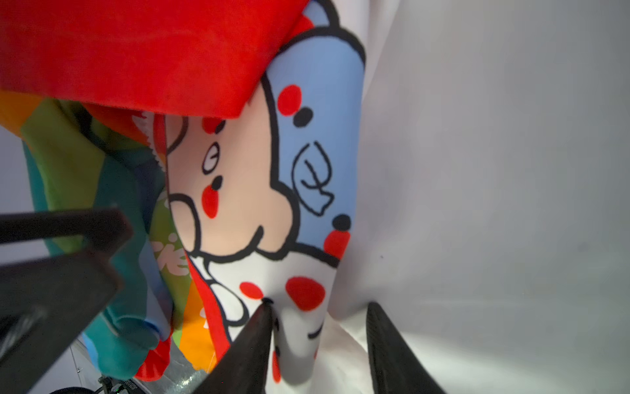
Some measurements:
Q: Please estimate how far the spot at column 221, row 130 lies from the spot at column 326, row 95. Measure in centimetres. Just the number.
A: 4.6
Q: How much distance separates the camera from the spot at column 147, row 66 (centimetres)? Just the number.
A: 6.8
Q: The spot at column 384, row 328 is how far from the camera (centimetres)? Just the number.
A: 7.6
